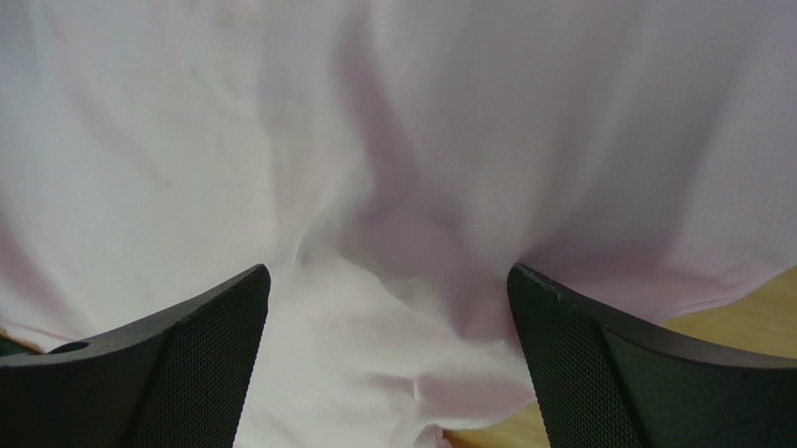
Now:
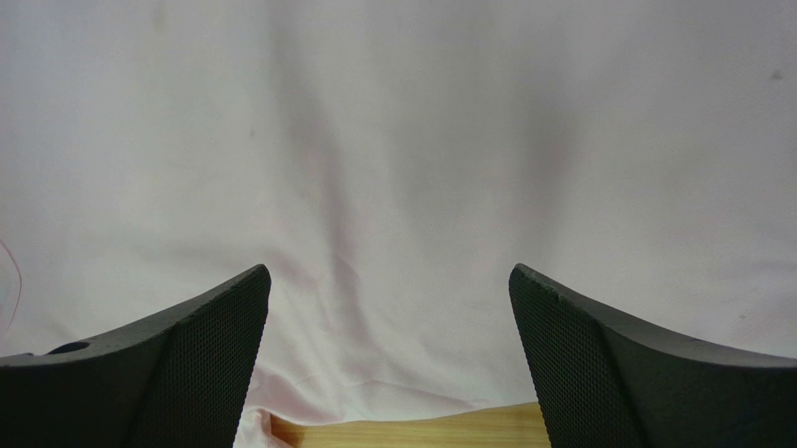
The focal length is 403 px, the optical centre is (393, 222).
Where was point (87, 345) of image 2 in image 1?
on the gripper
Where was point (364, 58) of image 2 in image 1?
[544, 51]
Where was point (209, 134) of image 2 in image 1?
[260, 83]
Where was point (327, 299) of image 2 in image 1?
[362, 338]
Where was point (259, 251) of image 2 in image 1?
[291, 254]
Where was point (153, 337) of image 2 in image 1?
on the gripper
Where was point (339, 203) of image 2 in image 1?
[419, 239]
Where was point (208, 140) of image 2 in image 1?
[256, 92]
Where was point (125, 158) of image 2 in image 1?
[135, 77]
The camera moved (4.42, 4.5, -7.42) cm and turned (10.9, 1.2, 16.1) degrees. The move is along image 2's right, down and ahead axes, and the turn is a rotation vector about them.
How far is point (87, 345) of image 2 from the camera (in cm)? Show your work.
Same point in image 1: it moves with the camera, so can't triangulate
Estimated depth ≈ 7.7 cm
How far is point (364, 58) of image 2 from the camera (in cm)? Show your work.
Same point in image 1: (544, 51)
Lens distortion: small
Corrected for the turn = (544, 51) rotated by (-10.9, -1.2, -16.1) degrees = (486, 105)
Shift in x = 486 - 364 = 122 px
Pixels from centre = 486 - 393 = 93 px
Depth = (focal length × move right - pixels from centre × move ahead) / shift = (403 × 4.42 - 93 × (-7.42)) / 122 = (1781.26 - (-690.06)) / 122 = 2471.32 / 122 = 20.3 cm
